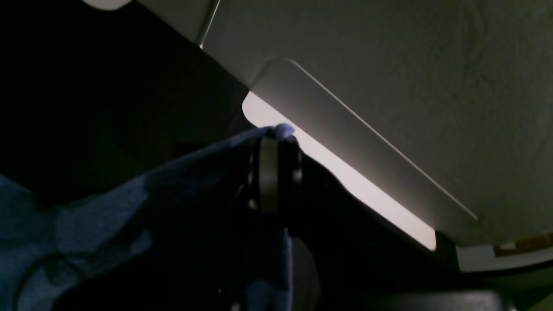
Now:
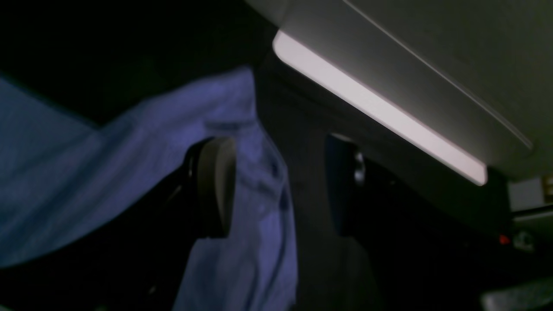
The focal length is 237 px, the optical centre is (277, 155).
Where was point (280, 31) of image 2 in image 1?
[250, 92]
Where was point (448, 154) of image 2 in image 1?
[404, 216]
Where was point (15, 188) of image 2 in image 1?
out of view
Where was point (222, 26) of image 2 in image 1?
[192, 84]
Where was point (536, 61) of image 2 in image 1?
[474, 147]
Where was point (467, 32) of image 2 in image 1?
[417, 117]
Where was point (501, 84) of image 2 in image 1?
[447, 162]
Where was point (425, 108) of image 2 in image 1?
[383, 174]
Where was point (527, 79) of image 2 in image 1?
[468, 161]
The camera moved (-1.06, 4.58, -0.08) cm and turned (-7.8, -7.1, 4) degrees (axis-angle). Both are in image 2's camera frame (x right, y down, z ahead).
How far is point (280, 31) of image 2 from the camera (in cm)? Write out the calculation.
Same point in image 1: (250, 92)
Lens distortion: small
Corrected for the turn = (250, 92) rotated by (7.8, 7.1, -4) degrees = (273, 58)
Disparity in y = 58 - 31 = 27 px
Pixels from centre = 58 - 155 = -97 px
Depth = (focal length * move down - pixels from centre * move ahead) / disparity = (237 * 4.58 - (-97) * (-0.08)) / 27 = (1085.46 - 7.76) / 27 = 1077.7 / 27 = 39.9 cm
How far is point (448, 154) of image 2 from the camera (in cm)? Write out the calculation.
Same point in image 1: (404, 216)
Lens distortion: small
Corrected for the turn = (404, 216) rotated by (7.8, 7.1, -4) degrees = (444, 176)
Disparity in y = 176 - 154 = 22 px
Pixels from centre = 176 - 155 = 21 px
Depth = (focal length * move down - pixels from centre * move ahead) / disparity = (237 * 4.58 - 21 * (-0.08)) / 22 = (1085.46 - (-1.68)) / 22 = 1087.14 / 22 = 49.4 cm
